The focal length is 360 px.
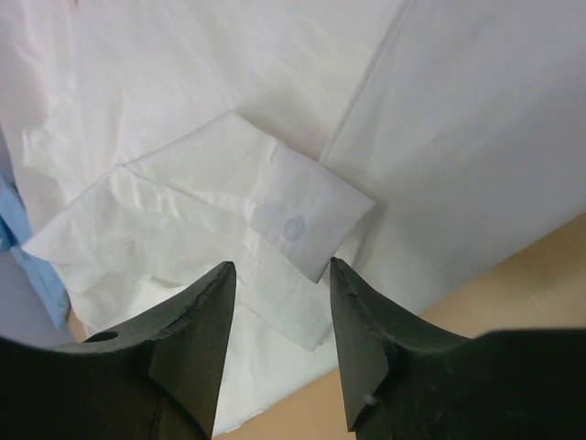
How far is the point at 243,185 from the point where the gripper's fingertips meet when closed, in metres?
0.076

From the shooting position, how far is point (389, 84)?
0.498 feet

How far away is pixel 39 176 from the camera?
45.5 cm

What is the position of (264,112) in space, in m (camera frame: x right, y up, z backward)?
(-0.017, 0.062, -0.204)

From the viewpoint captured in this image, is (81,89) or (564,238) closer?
(564,238)

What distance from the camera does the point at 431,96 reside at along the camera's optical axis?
14.2 centimetres

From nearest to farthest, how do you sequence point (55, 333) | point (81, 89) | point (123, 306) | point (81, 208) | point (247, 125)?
1. point (247, 125)
2. point (81, 208)
3. point (81, 89)
4. point (123, 306)
5. point (55, 333)

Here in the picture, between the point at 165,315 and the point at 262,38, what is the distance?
15.9cm

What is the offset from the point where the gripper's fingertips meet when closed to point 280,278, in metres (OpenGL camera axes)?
(-0.003, -0.015, -0.074)

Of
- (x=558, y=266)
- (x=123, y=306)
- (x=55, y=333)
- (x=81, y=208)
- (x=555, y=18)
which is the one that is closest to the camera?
(x=555, y=18)

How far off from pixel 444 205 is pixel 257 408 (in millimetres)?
237

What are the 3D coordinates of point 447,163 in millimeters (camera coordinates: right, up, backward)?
(61, 24, -145)

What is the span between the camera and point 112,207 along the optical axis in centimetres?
27.2

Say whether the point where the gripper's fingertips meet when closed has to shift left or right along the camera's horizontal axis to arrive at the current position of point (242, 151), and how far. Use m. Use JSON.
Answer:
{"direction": "left", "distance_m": 0.025}

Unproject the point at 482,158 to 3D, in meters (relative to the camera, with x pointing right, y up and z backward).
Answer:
(0.071, 0.024, -0.136)

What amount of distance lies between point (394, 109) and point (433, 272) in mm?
75

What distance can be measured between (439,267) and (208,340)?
0.356 ft

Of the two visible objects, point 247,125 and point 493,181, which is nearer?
point 493,181

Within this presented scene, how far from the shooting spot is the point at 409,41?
0.466 ft

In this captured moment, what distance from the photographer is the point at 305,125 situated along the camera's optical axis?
0.188 meters

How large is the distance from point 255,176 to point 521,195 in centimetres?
12.7

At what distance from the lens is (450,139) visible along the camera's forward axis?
14.1 centimetres

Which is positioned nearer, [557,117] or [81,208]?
[557,117]

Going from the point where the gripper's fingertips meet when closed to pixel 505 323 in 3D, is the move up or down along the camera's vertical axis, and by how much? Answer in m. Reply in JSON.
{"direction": "down", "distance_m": 0.023}

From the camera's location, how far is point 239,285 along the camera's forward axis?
257 mm

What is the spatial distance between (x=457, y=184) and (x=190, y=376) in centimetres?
11.9

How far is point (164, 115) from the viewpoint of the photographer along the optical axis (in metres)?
0.277
